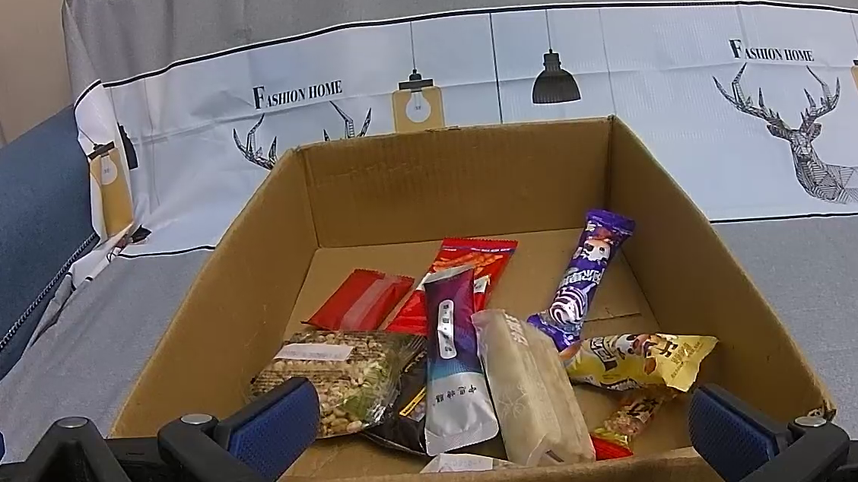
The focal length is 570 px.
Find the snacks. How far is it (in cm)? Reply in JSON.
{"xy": [510, 350], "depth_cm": 31.0}
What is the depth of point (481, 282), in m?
0.408
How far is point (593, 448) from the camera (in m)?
0.268
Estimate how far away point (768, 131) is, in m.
0.621
